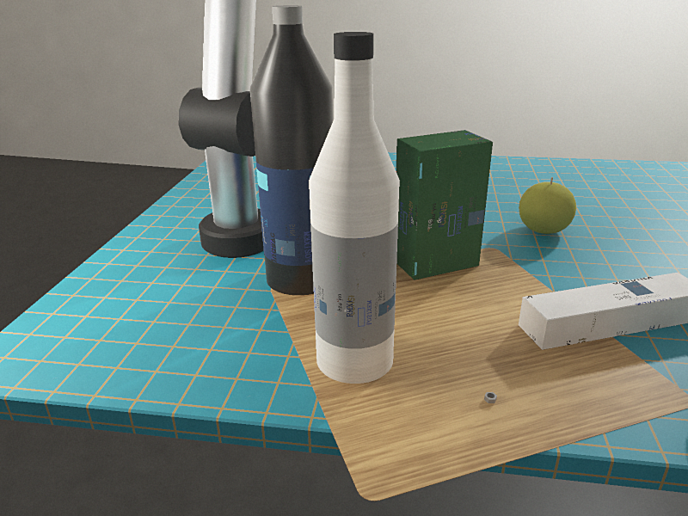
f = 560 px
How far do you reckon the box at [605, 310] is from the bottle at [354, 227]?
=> It's about 28.8 cm.
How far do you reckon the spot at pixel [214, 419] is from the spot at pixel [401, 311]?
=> It's about 24.2 cm.
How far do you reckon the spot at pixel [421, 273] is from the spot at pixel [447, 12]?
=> It's about 233.9 cm.
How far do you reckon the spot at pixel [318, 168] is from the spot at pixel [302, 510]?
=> It's about 103.0 cm.
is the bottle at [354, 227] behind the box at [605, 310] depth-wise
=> No
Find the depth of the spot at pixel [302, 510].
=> Around 126.0 cm.
